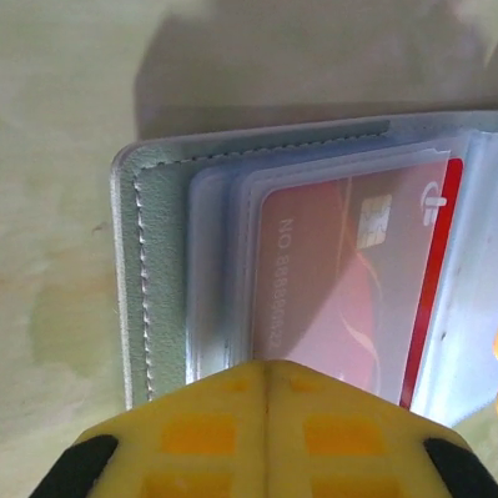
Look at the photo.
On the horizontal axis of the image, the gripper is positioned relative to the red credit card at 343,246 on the left.
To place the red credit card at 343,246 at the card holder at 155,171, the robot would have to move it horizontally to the left in the image.
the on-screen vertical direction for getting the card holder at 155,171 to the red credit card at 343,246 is down
